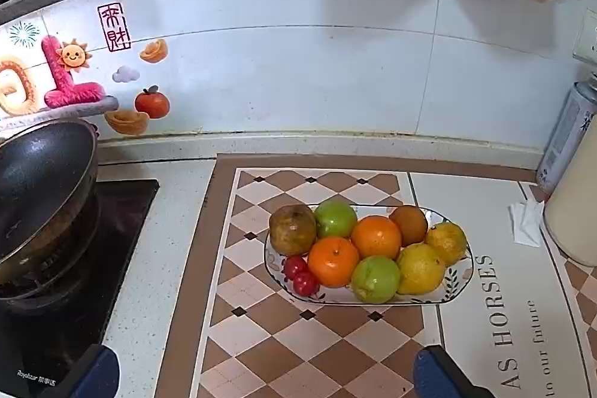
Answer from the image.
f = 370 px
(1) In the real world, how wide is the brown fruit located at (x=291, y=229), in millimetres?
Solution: About 57 mm.
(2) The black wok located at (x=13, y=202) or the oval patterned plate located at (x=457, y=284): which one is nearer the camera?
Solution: The oval patterned plate.
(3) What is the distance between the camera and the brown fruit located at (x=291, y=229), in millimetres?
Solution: About 422 mm.
